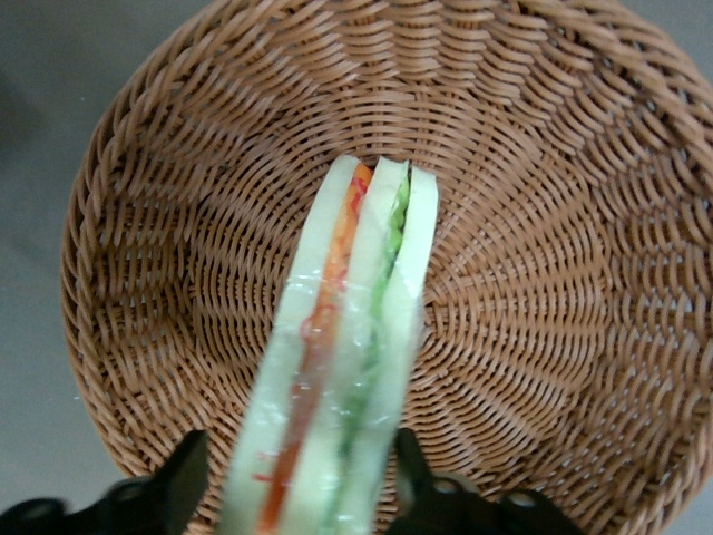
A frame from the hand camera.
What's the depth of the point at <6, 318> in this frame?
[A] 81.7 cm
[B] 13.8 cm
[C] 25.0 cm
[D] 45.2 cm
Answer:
[C]
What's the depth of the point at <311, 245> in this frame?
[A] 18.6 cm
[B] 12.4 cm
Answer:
[A]
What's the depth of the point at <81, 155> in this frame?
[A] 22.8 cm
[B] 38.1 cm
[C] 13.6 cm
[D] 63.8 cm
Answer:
[A]
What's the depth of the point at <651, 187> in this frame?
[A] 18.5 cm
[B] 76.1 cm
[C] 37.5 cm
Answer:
[A]
